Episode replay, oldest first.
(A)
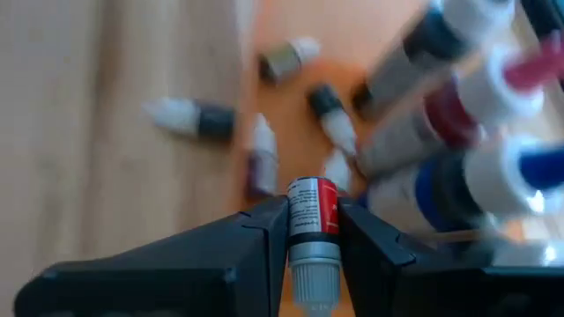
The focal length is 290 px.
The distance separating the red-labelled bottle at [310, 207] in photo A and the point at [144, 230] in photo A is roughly ten centimetres.
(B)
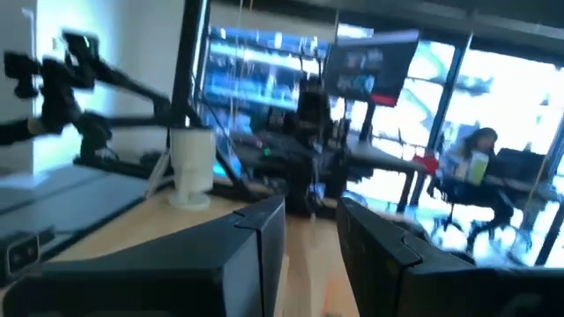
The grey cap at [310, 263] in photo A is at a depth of nine centimetres.
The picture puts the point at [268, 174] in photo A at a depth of sixteen centimetres.
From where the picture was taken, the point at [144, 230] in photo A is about fourteen centimetres away.
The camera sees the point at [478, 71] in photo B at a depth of three hundred twenty-four centimetres.
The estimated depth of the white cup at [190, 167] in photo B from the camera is sixty-five centimetres.
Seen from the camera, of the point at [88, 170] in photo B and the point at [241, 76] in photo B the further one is the point at [241, 76] in photo B.
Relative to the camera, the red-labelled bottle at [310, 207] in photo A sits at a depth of nine centimetres.
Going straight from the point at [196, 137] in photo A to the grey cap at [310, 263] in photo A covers eleven centimetres.
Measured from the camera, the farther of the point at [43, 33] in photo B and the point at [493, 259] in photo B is the point at [493, 259] in photo B.
